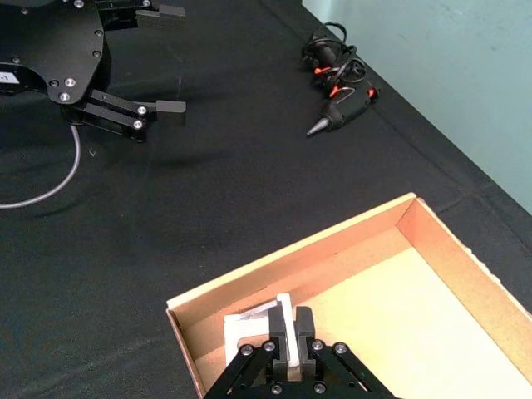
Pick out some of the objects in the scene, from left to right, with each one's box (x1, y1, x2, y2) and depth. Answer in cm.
- cardboard box: [167, 194, 532, 399], 25.3 cm
- black electric screwdriver: [307, 81, 379, 137], 35.0 cm

